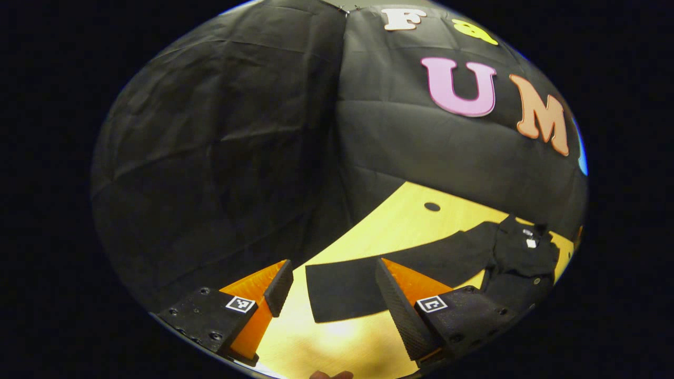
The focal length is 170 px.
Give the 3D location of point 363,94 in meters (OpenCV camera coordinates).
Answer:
(0.115, -0.489, 0.620)

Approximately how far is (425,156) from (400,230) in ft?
1.205

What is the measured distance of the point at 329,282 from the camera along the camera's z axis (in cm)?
23.0

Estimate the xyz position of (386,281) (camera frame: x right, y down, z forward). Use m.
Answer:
(0.035, 0.073, 0.099)

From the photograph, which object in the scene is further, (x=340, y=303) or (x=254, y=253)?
(x=254, y=253)

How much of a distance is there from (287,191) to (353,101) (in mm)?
543

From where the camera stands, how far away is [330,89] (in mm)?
618

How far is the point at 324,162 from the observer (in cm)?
74.8

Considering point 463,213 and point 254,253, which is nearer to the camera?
point 463,213

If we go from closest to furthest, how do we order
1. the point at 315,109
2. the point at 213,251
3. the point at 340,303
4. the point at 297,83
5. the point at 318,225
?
the point at 340,303, the point at 213,251, the point at 297,83, the point at 315,109, the point at 318,225

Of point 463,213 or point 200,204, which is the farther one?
point 463,213

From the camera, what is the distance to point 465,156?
432 millimetres

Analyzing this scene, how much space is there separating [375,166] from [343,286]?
0.581 meters

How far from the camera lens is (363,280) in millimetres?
232

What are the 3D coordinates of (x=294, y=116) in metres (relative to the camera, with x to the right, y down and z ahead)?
(-0.145, -0.285, 0.495)

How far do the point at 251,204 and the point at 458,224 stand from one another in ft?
1.853

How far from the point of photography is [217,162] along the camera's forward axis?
316 mm

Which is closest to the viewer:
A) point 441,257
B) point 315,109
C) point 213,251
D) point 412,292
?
point 412,292

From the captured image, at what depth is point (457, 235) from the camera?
0.300 metres

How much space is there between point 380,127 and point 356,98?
202 millimetres

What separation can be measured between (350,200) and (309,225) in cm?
26.3

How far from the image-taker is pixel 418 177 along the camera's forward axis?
1.921 feet

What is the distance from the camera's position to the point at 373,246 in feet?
0.994
